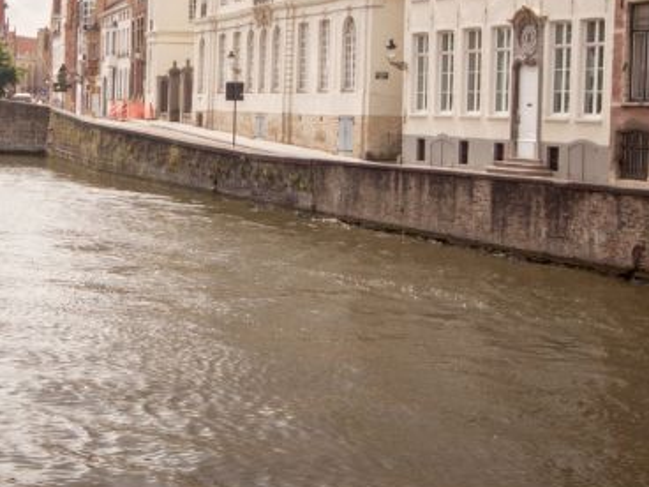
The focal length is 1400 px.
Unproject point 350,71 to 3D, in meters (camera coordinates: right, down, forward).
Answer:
(0.73, -5.00, 40.95)

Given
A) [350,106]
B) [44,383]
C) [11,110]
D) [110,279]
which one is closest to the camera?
[44,383]

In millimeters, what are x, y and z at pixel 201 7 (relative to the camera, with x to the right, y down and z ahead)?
(-4917, -9525, 56118)

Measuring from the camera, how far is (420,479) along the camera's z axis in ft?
33.1

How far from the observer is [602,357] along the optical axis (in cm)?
1534

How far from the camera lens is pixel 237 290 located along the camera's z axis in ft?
62.6

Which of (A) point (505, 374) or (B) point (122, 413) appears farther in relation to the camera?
(A) point (505, 374)

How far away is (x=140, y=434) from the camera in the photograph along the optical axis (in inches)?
424

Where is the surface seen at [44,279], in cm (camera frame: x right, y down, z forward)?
(-391, 52, 1942)

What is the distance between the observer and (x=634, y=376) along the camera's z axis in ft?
47.3

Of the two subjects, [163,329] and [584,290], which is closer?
[163,329]

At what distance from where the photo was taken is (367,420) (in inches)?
463

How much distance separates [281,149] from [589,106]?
13.7 m

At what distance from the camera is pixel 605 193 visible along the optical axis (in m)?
21.8

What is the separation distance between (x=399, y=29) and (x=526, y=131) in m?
8.13

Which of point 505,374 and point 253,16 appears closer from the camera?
point 505,374

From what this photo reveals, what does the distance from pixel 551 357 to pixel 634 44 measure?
50.2 ft

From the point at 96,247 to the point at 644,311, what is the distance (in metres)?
9.39

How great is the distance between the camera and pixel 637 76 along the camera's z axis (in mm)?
28959

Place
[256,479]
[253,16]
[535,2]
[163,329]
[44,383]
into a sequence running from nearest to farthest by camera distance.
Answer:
[256,479], [44,383], [163,329], [535,2], [253,16]

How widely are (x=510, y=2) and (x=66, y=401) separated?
2356 cm

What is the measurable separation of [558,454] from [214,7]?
45.2 meters

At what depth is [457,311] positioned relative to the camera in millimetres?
18042
